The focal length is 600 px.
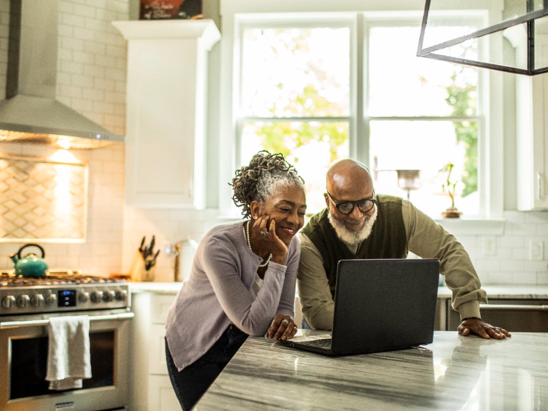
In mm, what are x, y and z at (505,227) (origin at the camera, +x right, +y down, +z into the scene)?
(1560, 148, 4046)

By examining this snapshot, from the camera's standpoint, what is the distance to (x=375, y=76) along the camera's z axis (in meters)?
4.23

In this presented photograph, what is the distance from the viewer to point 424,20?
1.51 meters

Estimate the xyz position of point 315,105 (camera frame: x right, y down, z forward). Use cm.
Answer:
(30, -71, 427)

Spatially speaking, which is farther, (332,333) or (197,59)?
(197,59)

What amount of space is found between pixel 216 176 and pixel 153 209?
1.63 feet

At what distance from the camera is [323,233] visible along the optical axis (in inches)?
92.0

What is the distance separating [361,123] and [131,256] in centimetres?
186

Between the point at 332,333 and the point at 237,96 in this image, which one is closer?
the point at 332,333

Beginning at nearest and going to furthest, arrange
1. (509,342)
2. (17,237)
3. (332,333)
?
(332,333), (509,342), (17,237)

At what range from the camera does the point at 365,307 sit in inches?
61.5

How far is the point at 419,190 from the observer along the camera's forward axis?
4.16 m

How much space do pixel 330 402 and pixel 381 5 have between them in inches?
140

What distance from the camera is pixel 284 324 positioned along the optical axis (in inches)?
71.0

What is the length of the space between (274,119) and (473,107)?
4.60 feet

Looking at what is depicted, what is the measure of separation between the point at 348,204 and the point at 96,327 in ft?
6.30

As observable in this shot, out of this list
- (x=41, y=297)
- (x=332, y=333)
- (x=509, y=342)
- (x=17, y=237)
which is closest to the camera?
(x=332, y=333)

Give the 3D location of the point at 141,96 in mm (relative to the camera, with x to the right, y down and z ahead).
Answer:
(-881, -729, 3980)

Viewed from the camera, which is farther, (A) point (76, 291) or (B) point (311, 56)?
(B) point (311, 56)

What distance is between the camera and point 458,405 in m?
1.12

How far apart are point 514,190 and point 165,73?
2483mm

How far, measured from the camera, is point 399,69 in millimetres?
4224

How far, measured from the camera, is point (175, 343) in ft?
6.65
